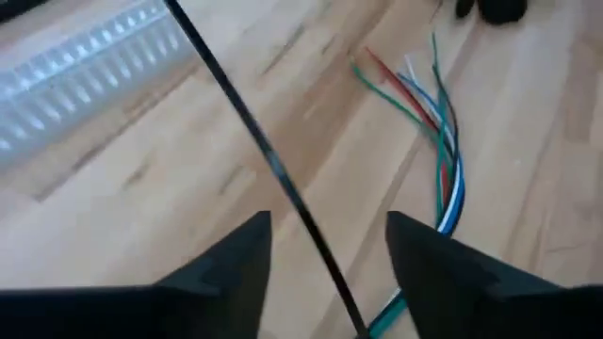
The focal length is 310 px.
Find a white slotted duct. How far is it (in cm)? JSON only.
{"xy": [59, 88], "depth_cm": 25.8}
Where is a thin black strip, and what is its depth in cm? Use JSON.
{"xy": [277, 168], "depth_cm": 23.3}
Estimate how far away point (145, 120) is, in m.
0.279
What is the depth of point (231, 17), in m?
0.369
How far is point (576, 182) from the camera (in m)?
0.202
